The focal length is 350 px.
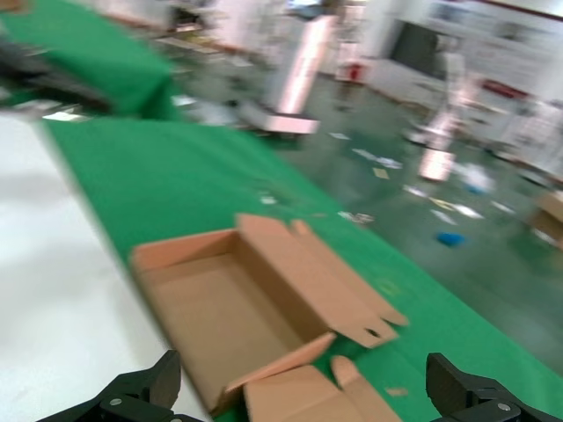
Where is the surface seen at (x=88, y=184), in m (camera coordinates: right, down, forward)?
(-0.362, -0.054, 0.635)

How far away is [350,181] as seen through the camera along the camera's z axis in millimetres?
3237

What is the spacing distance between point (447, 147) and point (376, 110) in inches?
57.52

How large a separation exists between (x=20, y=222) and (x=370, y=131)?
5101 mm

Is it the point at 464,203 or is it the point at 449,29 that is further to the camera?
the point at 449,29

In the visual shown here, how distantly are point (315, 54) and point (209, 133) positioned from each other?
2.487 m

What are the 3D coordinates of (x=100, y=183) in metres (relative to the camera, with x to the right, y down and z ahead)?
(-0.348, -0.057, 0.652)

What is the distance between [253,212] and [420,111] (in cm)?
651.0

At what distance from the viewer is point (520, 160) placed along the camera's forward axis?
18.708 feet

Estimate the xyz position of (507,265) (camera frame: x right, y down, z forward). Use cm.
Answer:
(187.2, 44.0, 285.5)

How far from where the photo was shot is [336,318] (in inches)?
19.63

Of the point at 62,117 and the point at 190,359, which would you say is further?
the point at 62,117

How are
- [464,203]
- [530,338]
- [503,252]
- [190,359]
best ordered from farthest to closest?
[464,203] → [503,252] → [530,338] → [190,359]

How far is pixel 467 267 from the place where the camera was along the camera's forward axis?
2.590 meters

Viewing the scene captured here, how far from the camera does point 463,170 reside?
16.115 ft

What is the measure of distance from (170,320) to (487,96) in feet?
22.675

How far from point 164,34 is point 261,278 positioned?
19.156ft

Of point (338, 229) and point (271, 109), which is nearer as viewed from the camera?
point (338, 229)

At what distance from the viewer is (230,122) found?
3.426 m

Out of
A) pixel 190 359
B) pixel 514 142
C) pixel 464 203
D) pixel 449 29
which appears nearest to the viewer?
pixel 190 359

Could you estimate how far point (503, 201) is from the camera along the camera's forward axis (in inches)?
170.39

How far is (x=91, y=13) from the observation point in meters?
1.797

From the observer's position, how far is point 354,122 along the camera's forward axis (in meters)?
5.226
